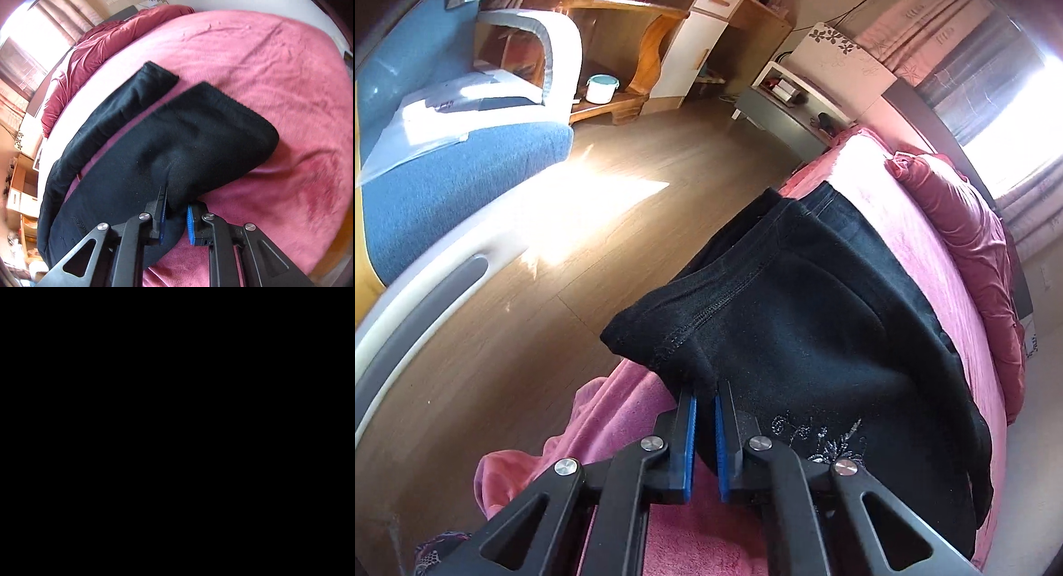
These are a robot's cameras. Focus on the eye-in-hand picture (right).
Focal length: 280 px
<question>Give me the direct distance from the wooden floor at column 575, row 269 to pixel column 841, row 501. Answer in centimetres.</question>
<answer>69.0 centimetres</answer>
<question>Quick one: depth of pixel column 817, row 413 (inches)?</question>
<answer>6.1 inches</answer>
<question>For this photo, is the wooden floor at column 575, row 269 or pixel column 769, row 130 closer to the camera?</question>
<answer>The wooden floor at column 575, row 269</answer>
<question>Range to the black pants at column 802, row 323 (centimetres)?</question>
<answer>19.2 centimetres</answer>
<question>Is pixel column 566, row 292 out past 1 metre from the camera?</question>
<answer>No</answer>
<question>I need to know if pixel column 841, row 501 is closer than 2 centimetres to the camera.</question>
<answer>No</answer>
